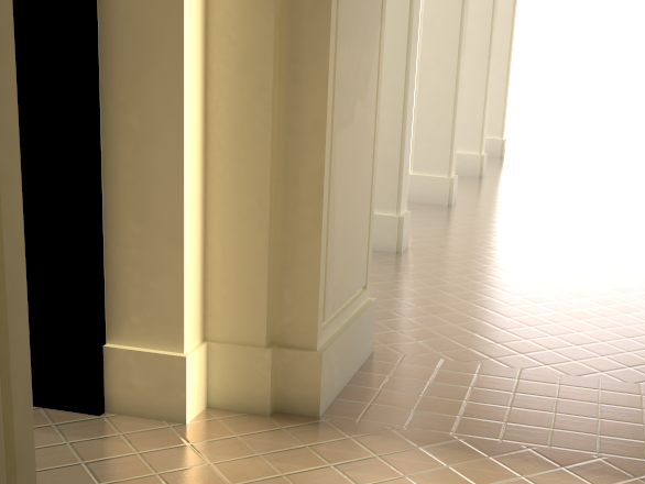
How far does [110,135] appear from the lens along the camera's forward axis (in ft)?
18.7

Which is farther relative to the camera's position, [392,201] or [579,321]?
[392,201]

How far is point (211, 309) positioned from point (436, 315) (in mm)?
3029

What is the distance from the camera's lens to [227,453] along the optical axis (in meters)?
5.44

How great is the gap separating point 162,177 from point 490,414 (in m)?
2.55

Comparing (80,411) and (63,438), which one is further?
(80,411)

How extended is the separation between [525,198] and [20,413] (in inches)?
544

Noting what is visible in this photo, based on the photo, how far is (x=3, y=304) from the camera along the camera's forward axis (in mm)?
2780

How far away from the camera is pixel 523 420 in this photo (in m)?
6.10

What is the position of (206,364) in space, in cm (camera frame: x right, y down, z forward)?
(-72, 77, 608)

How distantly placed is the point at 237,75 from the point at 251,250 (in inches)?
40.0

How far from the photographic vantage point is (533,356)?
24.5ft

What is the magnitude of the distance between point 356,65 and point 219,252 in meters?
1.48

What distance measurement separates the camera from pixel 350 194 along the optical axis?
6455 millimetres

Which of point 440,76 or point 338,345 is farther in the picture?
point 440,76

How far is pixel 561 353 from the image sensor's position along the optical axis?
7.57m

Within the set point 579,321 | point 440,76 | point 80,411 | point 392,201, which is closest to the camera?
point 80,411

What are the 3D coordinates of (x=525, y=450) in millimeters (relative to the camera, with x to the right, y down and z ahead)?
(1217, 1249, 5623)

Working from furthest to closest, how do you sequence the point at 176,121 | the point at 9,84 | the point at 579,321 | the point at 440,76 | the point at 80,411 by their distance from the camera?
the point at 440,76 > the point at 579,321 > the point at 80,411 > the point at 176,121 > the point at 9,84

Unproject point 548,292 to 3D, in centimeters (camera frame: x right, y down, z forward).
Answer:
(229, 50, 961)

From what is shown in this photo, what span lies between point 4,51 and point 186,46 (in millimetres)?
2864

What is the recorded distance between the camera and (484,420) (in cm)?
607

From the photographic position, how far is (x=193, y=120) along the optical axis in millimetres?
5668
